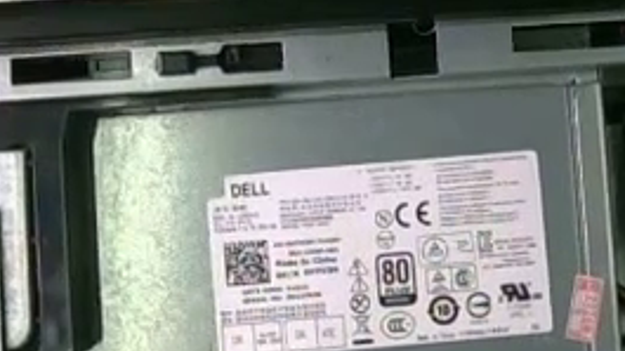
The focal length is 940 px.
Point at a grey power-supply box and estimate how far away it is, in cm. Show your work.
Location: (376, 255)
Endpoints: (100, 278), (612, 240)
Size in pixels = √((612 - 100)² + (278 - 240)²) = 513 px
Actual size ≈ 11.9 cm
Depth = focal length · actual size / size in pixels = 940 · 11.9 / 513 = 21.8 cm
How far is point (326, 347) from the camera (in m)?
0.215
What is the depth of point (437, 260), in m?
0.217
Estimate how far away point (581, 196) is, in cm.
21.8
